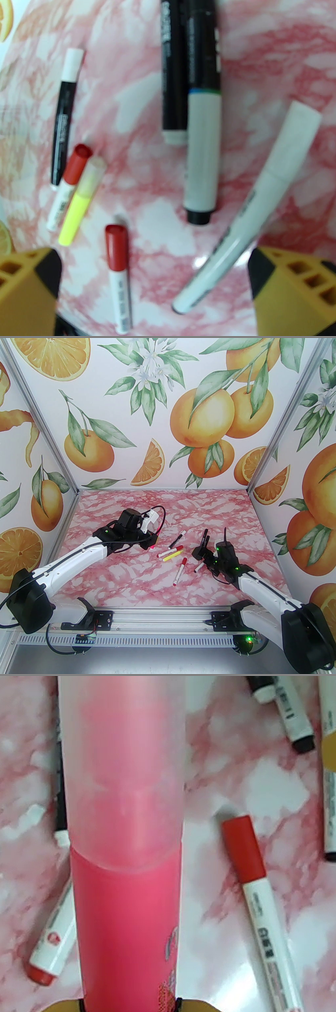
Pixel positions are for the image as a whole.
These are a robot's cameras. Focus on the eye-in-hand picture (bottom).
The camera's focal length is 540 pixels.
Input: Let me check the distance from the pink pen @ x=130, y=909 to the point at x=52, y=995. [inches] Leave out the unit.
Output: 8.4
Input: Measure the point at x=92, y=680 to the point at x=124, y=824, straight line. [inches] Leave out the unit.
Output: 0.7
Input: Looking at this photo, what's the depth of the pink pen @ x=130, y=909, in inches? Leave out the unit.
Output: 2.8
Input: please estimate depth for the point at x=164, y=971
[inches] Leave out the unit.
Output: 3.1
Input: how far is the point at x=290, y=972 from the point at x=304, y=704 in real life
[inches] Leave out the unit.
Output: 7.1
